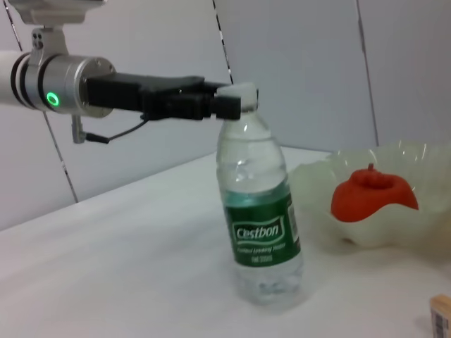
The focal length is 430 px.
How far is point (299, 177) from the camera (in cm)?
51.8
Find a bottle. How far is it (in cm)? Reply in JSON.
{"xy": [254, 188], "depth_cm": 32.7}
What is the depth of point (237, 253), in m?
0.355
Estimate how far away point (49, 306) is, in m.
0.467
